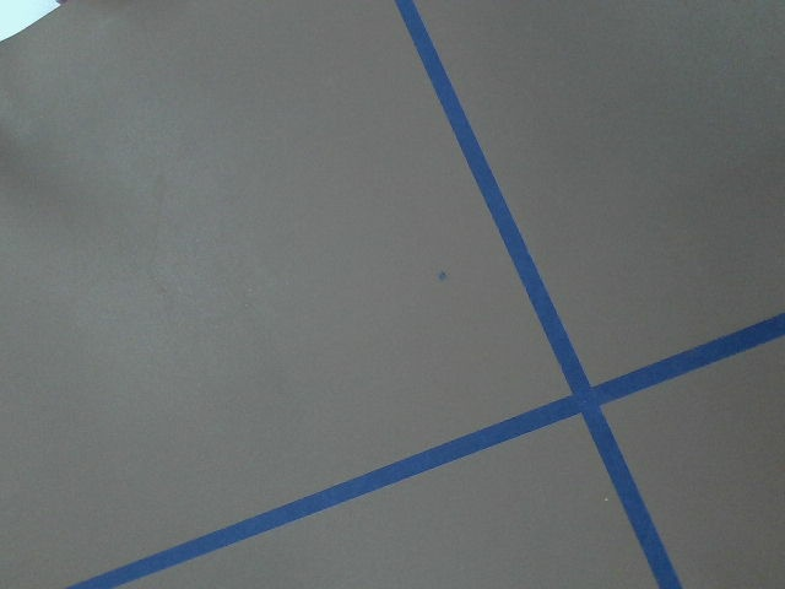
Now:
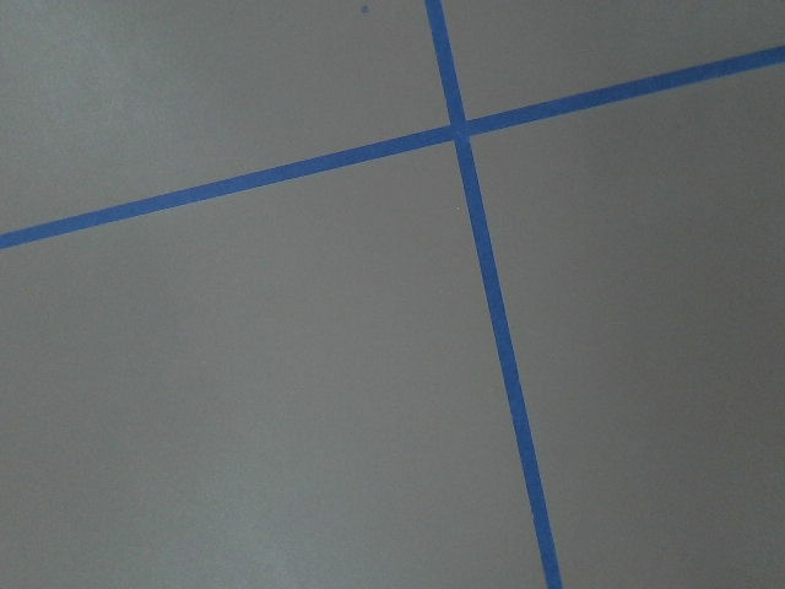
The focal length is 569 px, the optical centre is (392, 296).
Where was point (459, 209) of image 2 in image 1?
[608, 497]
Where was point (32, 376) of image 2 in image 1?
out of view
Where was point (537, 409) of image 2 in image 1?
out of view
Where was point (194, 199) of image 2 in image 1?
[288, 520]
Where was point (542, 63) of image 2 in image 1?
[671, 306]
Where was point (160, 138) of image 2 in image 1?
[243, 453]
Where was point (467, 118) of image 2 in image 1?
[592, 384]
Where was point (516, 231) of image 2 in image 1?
[691, 518]
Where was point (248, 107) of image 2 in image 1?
[334, 406]
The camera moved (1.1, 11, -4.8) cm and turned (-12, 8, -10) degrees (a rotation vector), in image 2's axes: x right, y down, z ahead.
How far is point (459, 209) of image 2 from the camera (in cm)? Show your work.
Match in image 1: (608, 497)
Lens distortion: small
With the camera's turn undone = (608, 497) rotated by (12, -8, 10) degrees = (488, 390)
Parallax in y = 390 - 209 = 181 px
Pixels from centre = 390 - 296 = 94 px
Depth = (focal length * move down - pixels from centre * move ahead) / parallax = (569 * 11 - 94 * (-4.8)) / 181 = (6259 - (-451.2)) / 181 = 6710.2 / 181 = 37.1 cm
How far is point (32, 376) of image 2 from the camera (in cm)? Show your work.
Match in image 1: out of view, so can't triangulate
Depth by eye: about 40.8 cm
